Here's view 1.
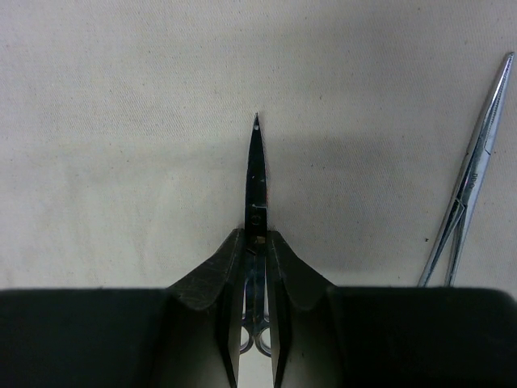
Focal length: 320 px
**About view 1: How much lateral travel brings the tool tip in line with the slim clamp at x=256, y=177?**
0.3 cm to the right

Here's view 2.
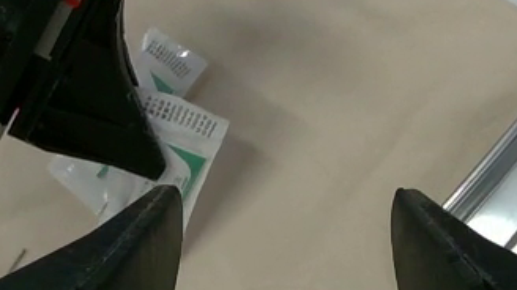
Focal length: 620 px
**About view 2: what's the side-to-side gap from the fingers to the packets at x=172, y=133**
6.1 cm to the left

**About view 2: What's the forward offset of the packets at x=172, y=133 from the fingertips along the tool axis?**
13.6 cm

